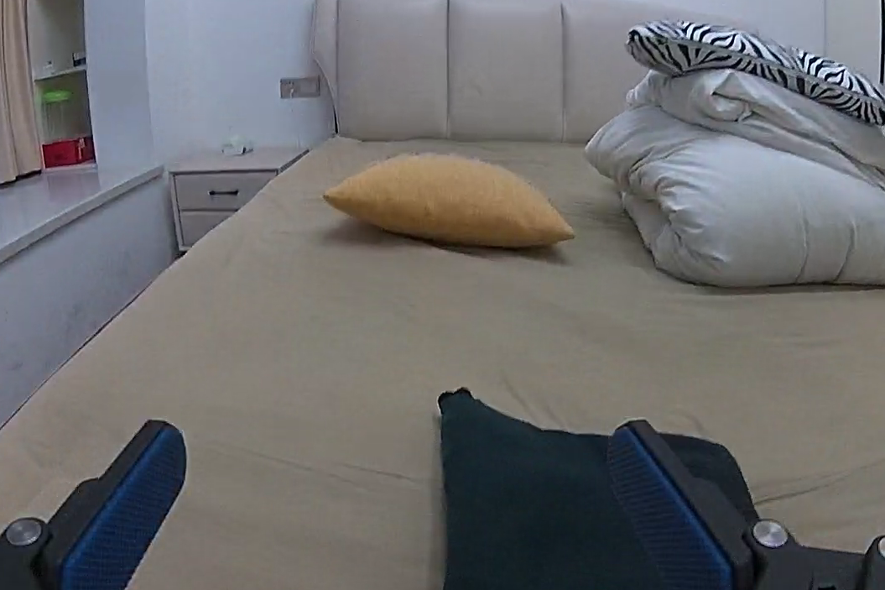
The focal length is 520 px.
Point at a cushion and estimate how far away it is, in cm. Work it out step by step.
Pixel: (433, 196)
Edges: (343, 181), (562, 218)
Size in pixels = √((562 − 343)² + (218 − 181)²) = 222 px
True size ≈ 37.5 cm
Depth = focal length × true size / size in pixels = 520 × 37.5 / 222 = 87.8 cm
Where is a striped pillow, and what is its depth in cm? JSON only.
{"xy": [675, 49], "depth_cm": 70.2}
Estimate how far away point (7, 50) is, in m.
1.909
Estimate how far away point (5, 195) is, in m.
1.824
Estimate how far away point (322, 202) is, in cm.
113.1
